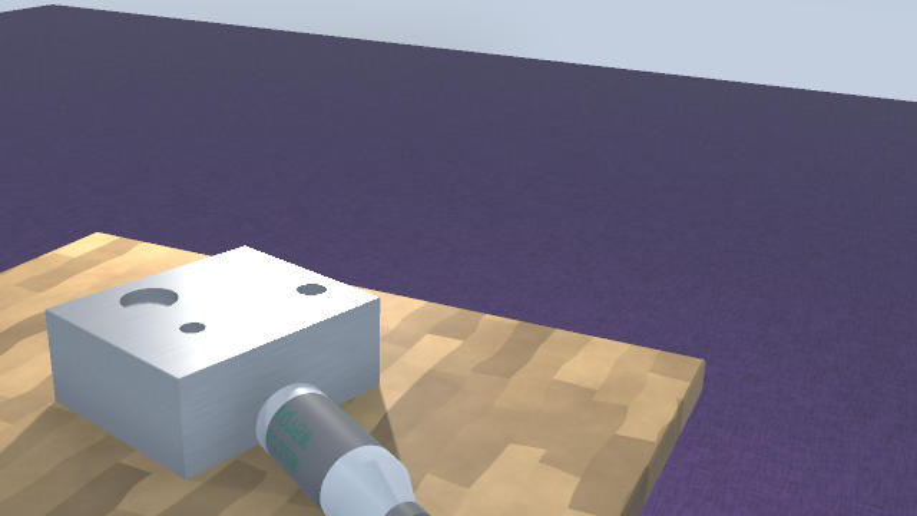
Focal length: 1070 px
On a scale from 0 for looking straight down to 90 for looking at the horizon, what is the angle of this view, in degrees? 69°.
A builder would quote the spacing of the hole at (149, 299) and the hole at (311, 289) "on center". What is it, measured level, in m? 0.113 m.
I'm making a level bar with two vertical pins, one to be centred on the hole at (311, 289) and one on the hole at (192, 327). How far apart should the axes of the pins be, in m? 0.099 m.
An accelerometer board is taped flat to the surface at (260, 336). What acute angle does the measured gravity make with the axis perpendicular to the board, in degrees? 1°.
